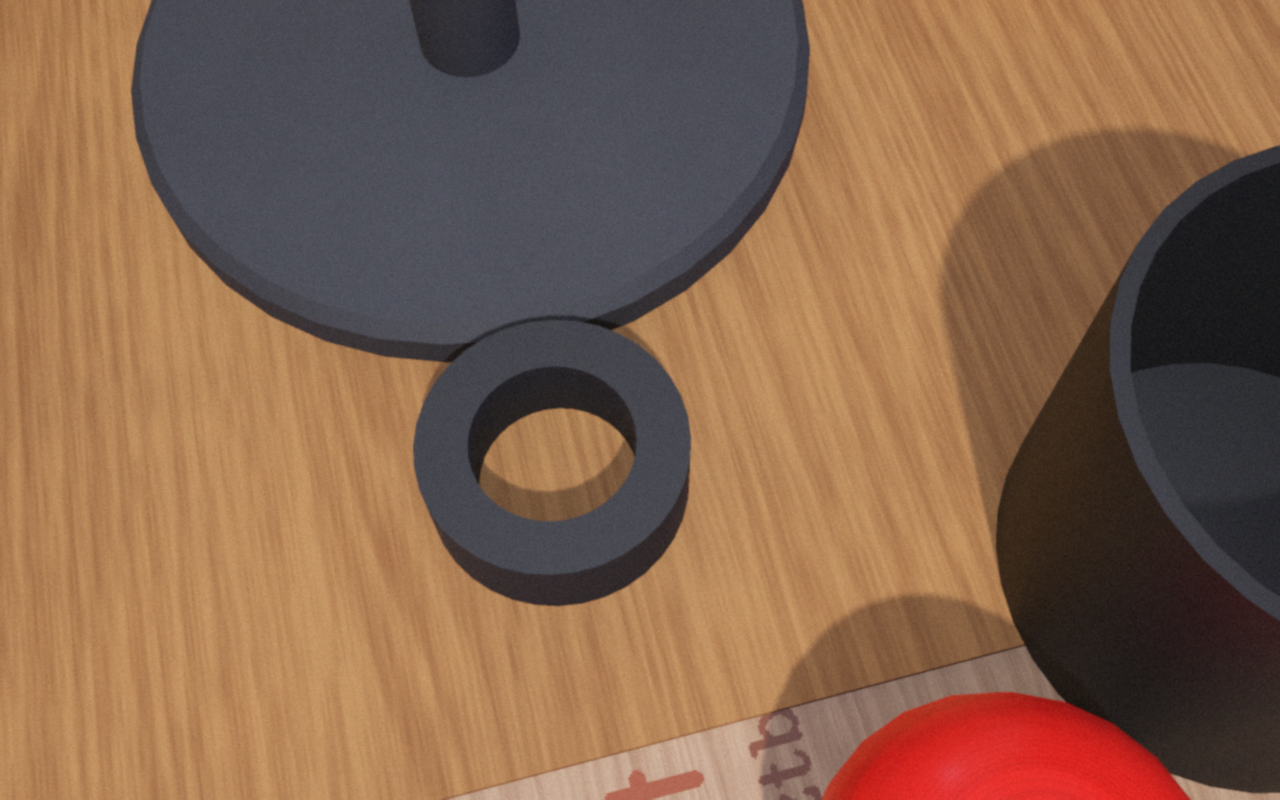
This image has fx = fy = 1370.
- Not the pixel distance, the real one: how far is the point at (150, 64) from the point at (639, 738)?
- 18.3 cm
- Not the pixel distance, the real one: how far is the point at (720, 50) from the point at (1074, 659)?
- 15.1 cm
- Not the pixel distance, the real one: how far is the point at (1099, 612) from the point at (1168, 197)?
- 12.0 cm
